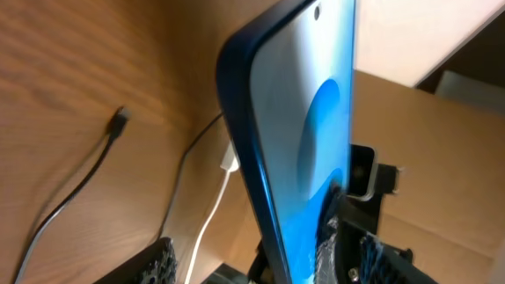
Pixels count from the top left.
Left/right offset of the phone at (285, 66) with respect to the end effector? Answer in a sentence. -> I'd say 0.3 centimetres right.
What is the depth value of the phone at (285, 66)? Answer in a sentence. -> I'd estimate 6.9 centimetres.
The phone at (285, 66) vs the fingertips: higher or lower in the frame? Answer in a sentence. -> The phone at (285, 66) is higher in the frame.
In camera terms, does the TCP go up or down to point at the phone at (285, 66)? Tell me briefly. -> Needs to go up.
